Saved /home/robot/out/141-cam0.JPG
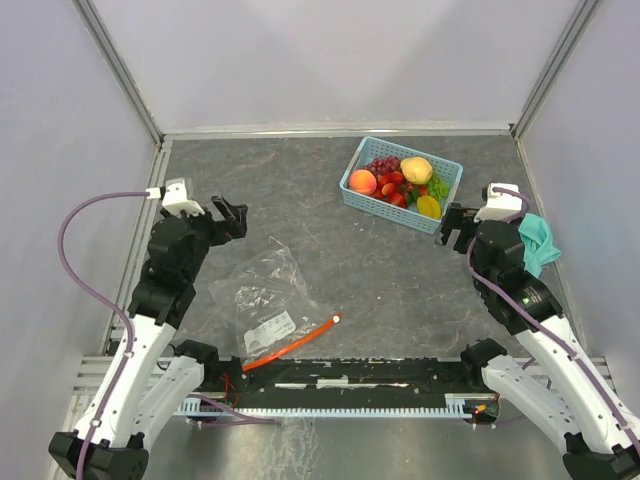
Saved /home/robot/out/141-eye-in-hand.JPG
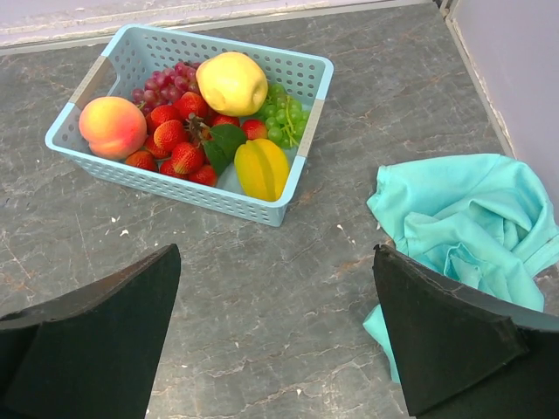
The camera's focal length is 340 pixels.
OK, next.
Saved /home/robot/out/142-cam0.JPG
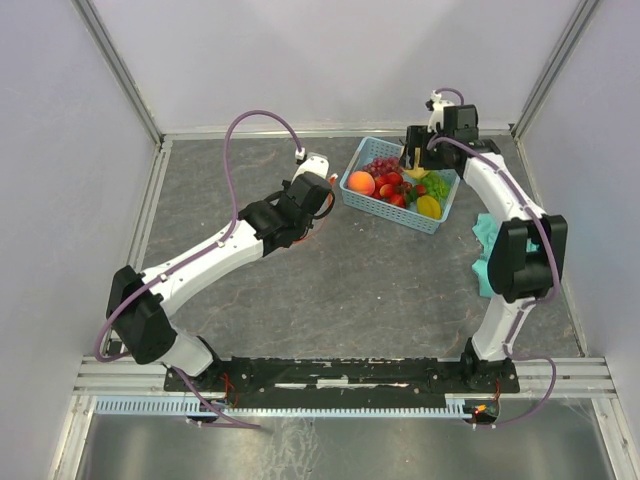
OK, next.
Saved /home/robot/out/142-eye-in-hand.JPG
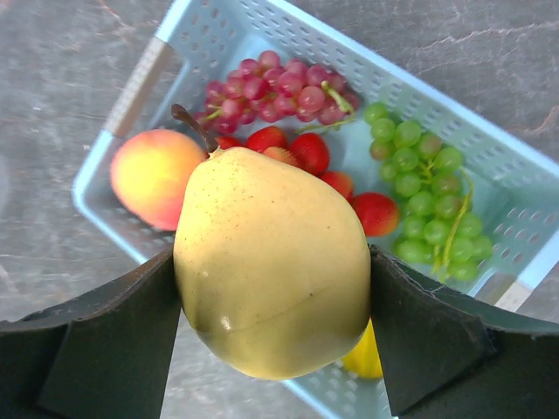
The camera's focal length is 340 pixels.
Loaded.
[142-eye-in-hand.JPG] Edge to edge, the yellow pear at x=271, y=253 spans 6.8 centimeters.
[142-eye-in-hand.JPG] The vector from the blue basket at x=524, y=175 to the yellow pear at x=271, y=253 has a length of 19.8 centimeters.
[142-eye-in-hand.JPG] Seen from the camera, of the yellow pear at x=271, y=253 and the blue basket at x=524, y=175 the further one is the blue basket.
